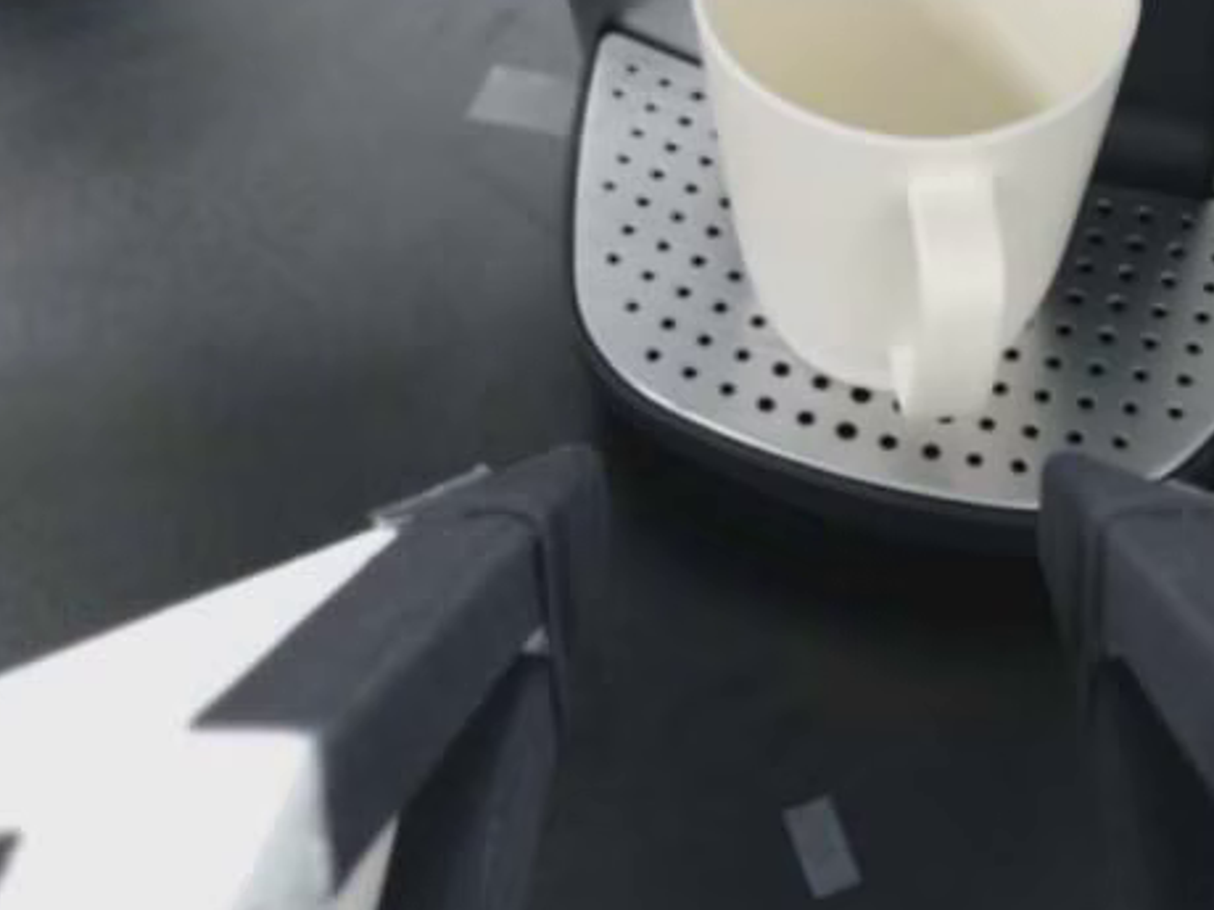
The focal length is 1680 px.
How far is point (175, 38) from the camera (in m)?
0.452
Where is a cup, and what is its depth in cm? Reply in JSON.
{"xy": [919, 3], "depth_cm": 34.1}
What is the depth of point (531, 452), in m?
0.385
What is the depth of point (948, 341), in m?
0.292
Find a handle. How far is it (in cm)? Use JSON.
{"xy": [943, 367], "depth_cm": 29.9}
